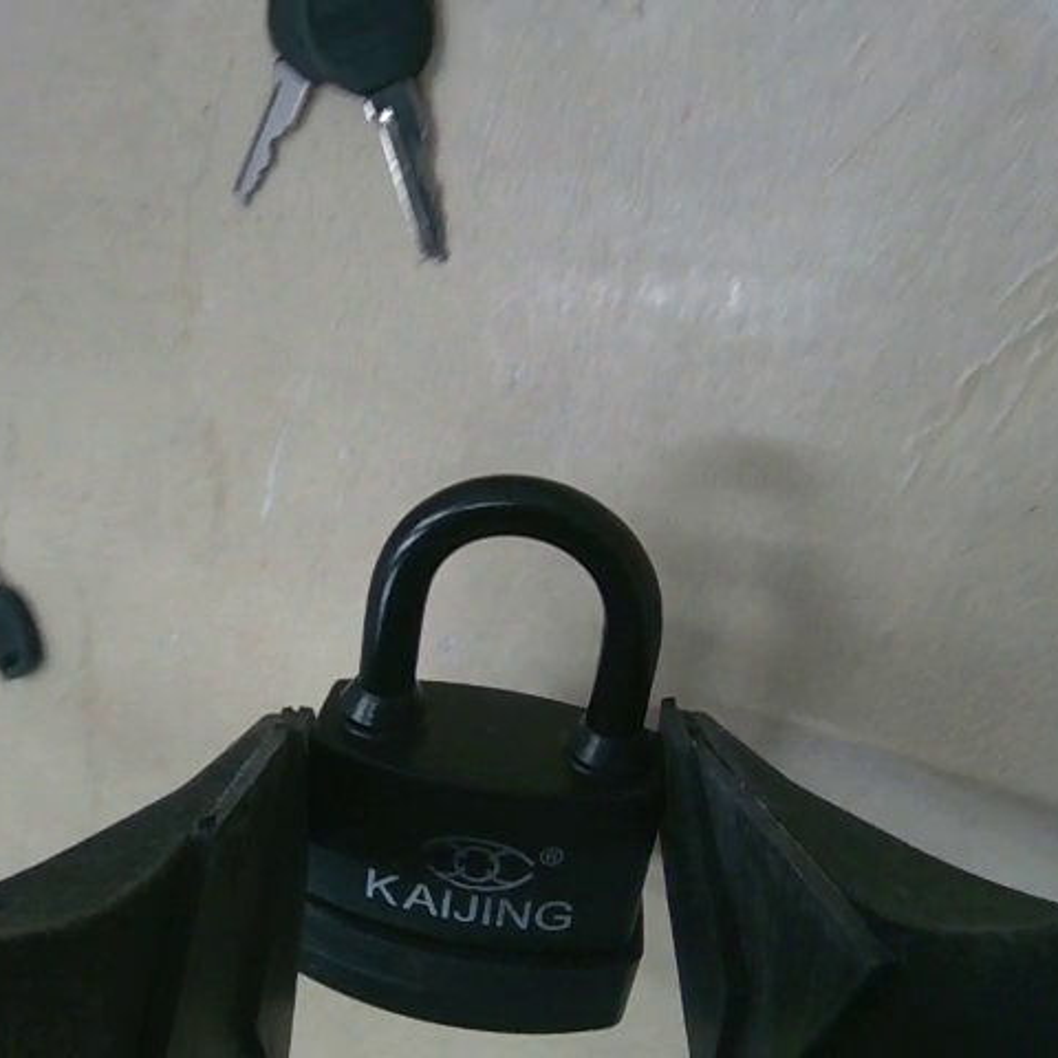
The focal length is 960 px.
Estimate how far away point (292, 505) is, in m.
0.217
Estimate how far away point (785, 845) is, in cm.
8.6
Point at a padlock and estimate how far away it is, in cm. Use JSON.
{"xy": [483, 783], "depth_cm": 13.2}
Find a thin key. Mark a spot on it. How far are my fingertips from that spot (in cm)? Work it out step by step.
Where the fingertips would meet: pixel (488, 775), depth ~ 14.6 cm
Thin key: pixel (289, 82), depth ~ 19.0 cm
Ahead = object depth - fingertip depth = 19.0 - 14.6 = 4.4 cm
Right of the fingertips ~ -4.0 cm
Down from the fingertips ~ -12.7 cm
Distance = sqrt(ahead**2 + right**2 + down**2) = sqrt(4.4**2 + (-4.0)**2 + (-12.7)**2) = 14.0 cm
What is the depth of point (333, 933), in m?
0.141
